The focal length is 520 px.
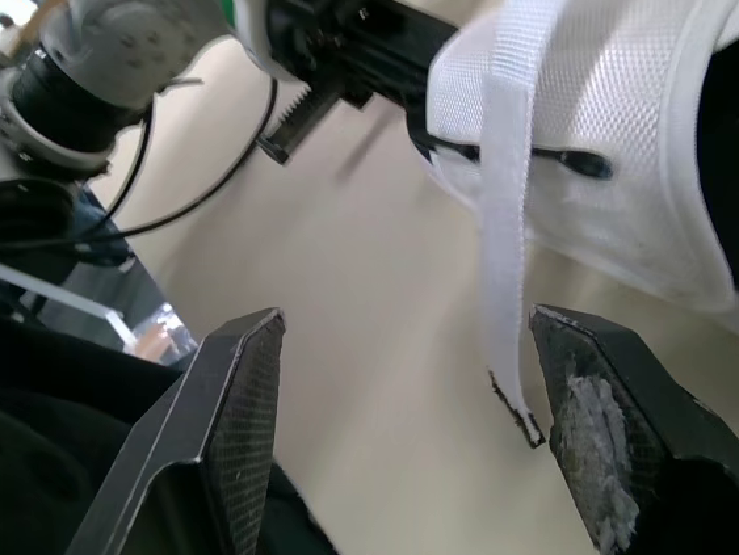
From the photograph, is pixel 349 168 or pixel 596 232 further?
pixel 349 168

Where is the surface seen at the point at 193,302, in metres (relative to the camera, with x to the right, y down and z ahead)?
(-0.112, 0.016, 0.325)

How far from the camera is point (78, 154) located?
0.27 meters

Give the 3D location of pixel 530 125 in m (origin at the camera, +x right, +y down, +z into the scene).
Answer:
(0.034, -0.032, 0.107)

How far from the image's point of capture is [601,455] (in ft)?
0.24

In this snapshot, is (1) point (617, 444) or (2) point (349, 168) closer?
(1) point (617, 444)

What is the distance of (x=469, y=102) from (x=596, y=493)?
0.10 m

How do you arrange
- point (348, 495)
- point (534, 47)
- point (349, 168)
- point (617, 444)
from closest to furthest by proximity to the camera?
point (617, 444), point (534, 47), point (348, 495), point (349, 168)

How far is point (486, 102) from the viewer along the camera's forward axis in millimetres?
114

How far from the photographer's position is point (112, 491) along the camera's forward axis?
0.06 meters

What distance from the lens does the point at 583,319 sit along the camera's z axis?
0.286ft

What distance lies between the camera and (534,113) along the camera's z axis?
0.379 feet

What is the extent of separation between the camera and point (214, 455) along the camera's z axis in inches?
2.45

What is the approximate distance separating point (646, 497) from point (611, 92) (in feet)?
0.25

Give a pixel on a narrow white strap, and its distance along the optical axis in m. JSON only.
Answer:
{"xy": [504, 256], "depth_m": 0.120}

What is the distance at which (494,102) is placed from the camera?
0.366ft

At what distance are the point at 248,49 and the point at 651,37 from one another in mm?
161

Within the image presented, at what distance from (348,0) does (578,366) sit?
0.535 feet
